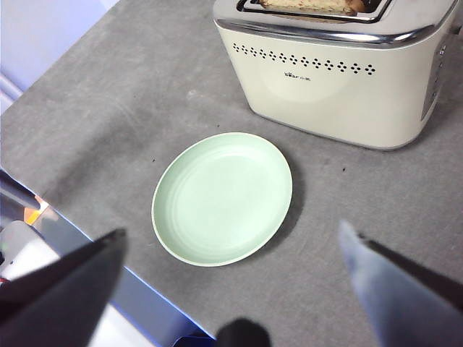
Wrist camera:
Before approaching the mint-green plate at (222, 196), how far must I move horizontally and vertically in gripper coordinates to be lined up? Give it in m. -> Move the gripper 0.020 m left and 0.124 m down.
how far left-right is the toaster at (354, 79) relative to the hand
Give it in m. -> About 0.118 m right, I think.
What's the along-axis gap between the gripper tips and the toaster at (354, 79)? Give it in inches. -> The toaster at (354, 79): 8.8 in.
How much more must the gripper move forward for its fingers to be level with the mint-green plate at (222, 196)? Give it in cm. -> 29.5 cm along the approach axis.
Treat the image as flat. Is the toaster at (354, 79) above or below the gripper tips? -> In the image, the toaster at (354, 79) is above the gripper tips.
